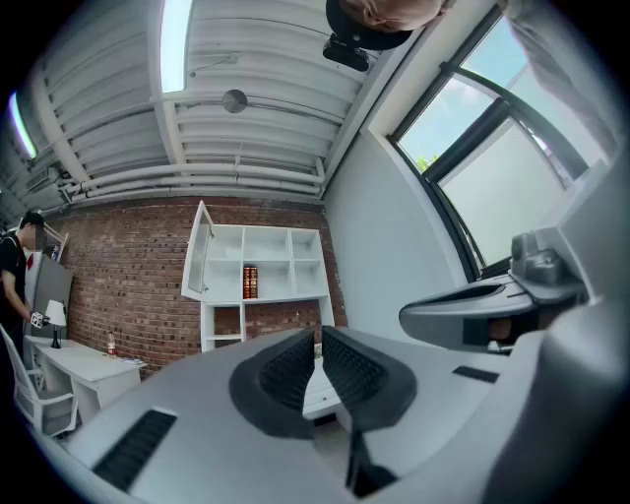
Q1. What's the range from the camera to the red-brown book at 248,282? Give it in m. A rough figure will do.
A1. 1.11 m

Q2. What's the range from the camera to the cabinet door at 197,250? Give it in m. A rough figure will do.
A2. 0.83 m

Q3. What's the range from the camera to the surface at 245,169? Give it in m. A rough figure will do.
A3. 1.32 m

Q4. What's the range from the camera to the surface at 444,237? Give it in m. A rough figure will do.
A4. 0.73 m

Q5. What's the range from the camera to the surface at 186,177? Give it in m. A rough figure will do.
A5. 1.22 m

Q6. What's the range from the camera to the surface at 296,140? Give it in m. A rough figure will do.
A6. 1.49 m

